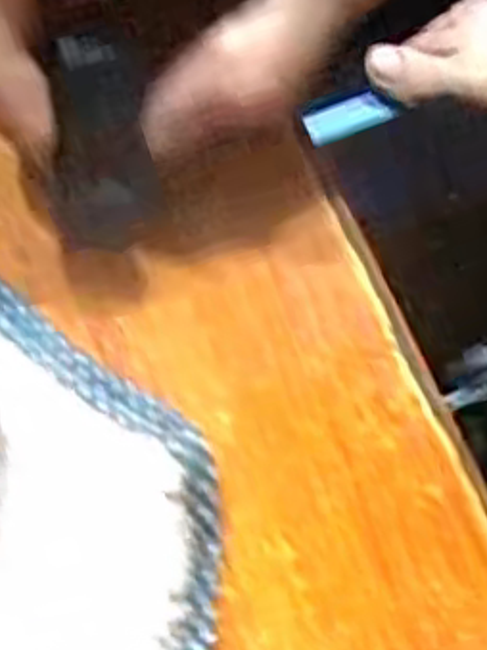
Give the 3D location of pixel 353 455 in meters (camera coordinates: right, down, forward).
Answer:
(0.022, 0.026, 0.226)

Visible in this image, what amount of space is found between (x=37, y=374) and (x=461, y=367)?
18.67 inches

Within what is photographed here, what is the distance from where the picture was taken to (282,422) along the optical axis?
0.227 meters

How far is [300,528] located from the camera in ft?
0.733

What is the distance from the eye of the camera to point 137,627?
209 millimetres

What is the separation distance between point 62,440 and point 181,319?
0.111 ft

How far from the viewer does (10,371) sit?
0.232 m

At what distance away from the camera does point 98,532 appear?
0.220m

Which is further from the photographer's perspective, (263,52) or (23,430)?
(23,430)

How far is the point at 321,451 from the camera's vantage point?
0.226 meters

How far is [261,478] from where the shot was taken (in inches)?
8.88

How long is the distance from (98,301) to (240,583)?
6.3 centimetres

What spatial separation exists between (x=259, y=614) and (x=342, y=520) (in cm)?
2.4

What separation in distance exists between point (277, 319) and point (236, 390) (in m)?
0.017

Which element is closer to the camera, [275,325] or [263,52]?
[263,52]

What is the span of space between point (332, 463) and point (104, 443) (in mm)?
45

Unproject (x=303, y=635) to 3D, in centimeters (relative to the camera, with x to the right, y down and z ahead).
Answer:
(1.1, 5.9, 21.9)

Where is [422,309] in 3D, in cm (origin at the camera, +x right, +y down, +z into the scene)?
(10.4, -0.9, 66.8)

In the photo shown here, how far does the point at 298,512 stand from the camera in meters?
0.224

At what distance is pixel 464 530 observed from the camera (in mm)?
221
